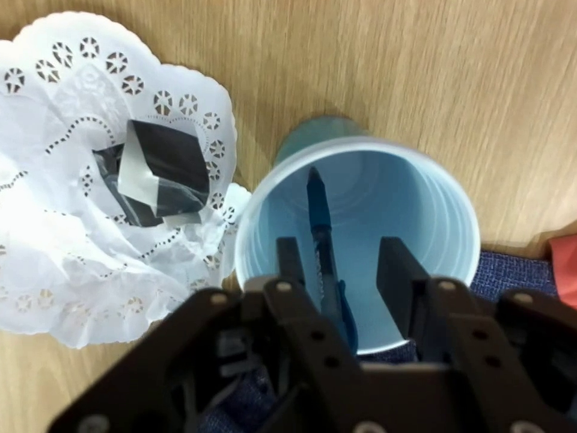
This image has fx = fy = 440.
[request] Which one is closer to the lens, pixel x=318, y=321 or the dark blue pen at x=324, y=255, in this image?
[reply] Pixel x=318, y=321.
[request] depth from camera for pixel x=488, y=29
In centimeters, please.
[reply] Around 26.1 cm.
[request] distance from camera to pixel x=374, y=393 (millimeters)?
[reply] Around 80 mm.
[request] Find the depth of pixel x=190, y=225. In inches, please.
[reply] Around 11.4 in.
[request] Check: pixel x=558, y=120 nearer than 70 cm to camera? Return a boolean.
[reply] True
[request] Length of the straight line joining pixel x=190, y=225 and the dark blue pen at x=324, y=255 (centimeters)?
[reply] Around 10.1 cm.
